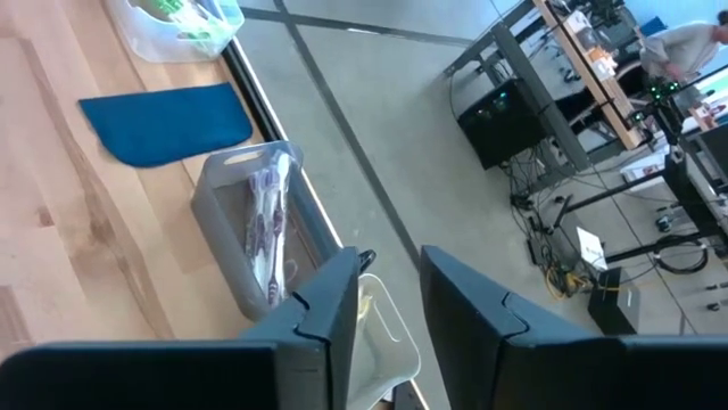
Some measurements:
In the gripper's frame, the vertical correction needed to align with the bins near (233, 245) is 5.2 inches down.
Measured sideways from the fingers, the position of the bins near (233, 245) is 6.0 inches left.
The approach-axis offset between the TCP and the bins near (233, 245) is 10.6 inches.
